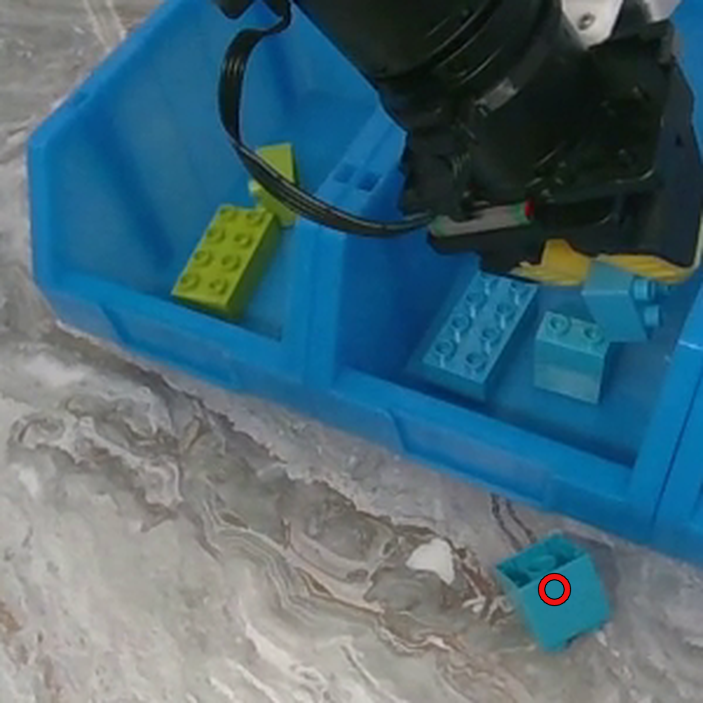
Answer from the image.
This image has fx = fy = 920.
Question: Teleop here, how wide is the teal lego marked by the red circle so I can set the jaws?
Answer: 0.035 m

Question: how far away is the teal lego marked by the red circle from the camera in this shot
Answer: 0.355 m

